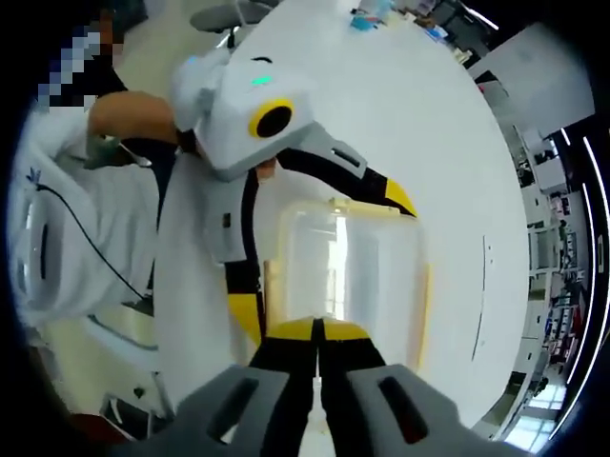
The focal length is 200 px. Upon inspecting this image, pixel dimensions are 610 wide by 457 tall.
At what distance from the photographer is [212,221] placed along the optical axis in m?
0.122

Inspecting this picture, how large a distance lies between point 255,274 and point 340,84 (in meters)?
0.327

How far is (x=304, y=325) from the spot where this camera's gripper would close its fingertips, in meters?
0.033

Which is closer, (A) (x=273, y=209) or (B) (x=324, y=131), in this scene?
(B) (x=324, y=131)

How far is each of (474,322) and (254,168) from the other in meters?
0.476

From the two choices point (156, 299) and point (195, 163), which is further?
point (195, 163)

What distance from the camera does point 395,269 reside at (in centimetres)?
24.3

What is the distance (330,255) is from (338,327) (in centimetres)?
12.5

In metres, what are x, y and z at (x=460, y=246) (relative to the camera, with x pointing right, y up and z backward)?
(0.266, -0.027, -0.299)

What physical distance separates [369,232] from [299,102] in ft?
0.586

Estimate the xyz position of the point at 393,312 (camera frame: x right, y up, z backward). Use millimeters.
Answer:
(100, -106, -233)

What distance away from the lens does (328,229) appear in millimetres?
221

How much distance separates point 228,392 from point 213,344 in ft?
0.528

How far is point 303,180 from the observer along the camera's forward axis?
22.3cm

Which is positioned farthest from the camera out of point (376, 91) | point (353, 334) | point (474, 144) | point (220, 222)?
point (474, 144)

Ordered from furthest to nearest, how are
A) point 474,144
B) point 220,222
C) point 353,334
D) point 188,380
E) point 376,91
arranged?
point 474,144, point 376,91, point 188,380, point 220,222, point 353,334

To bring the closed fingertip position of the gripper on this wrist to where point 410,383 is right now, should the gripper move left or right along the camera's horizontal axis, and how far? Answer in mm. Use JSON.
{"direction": "right", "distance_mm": 20}

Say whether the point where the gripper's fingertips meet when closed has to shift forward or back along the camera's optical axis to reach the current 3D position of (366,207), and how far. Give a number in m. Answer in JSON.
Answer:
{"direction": "forward", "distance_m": 0.024}

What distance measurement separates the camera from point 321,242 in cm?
21.7

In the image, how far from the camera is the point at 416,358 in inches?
6.02

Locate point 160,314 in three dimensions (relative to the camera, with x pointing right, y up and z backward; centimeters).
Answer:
(-16.3, -8.8, -15.0)

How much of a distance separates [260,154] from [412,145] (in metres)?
0.291

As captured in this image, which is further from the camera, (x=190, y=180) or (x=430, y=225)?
(x=430, y=225)

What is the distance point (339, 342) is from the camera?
80 millimetres

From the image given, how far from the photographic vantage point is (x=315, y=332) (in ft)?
0.306

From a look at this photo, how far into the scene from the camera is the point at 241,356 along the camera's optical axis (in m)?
0.171

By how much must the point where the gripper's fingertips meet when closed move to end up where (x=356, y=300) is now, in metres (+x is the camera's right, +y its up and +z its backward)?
(0.036, -0.024, -0.091)
